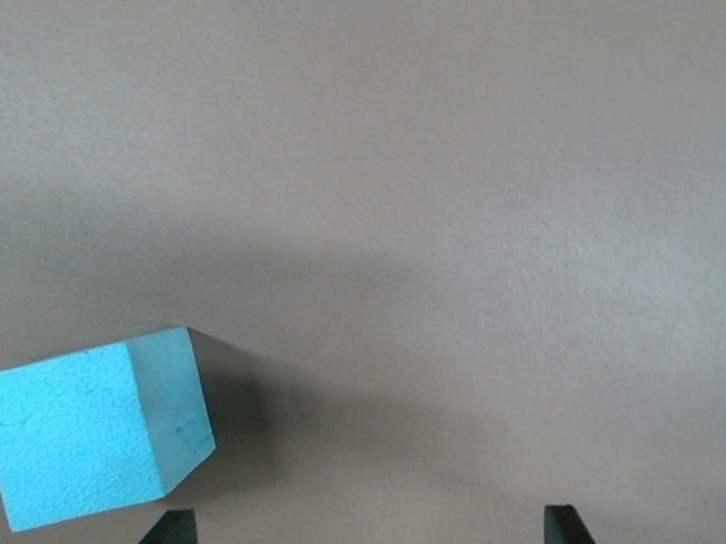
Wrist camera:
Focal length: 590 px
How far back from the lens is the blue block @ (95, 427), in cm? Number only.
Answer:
21.9
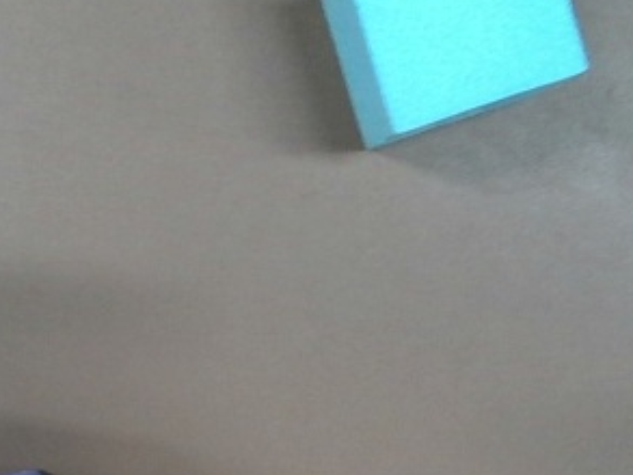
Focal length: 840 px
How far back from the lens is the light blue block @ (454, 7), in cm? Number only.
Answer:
25.2
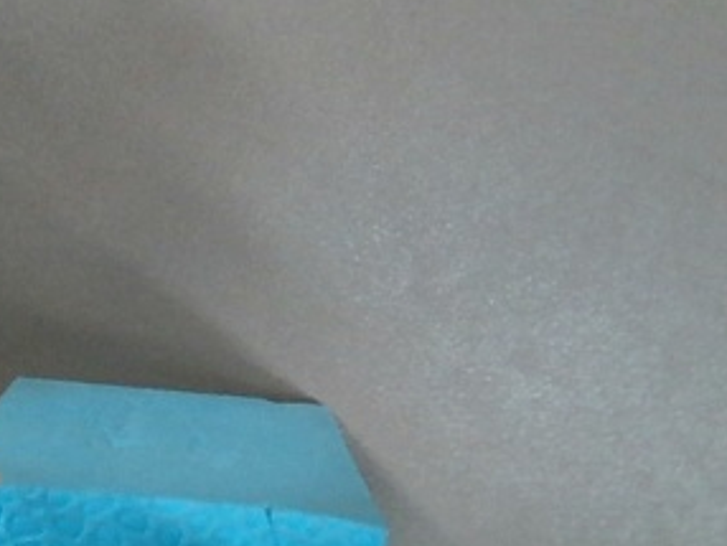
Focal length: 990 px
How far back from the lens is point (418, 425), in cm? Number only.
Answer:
18.9
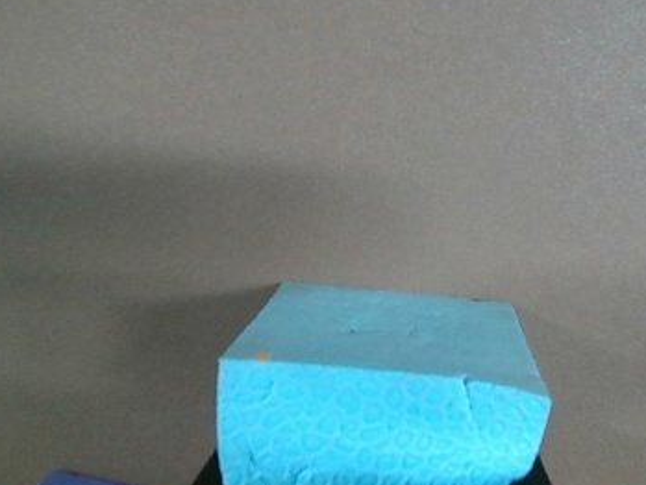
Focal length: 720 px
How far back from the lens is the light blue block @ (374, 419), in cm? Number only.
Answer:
12.5
